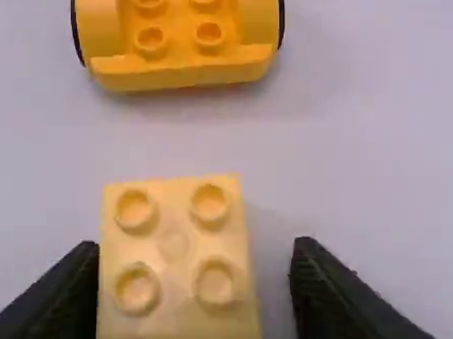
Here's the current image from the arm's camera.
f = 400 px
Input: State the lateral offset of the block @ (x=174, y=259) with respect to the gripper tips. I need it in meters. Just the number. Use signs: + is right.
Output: -0.005
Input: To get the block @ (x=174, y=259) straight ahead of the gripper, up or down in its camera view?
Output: up
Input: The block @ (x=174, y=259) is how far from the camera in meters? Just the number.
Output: 0.080
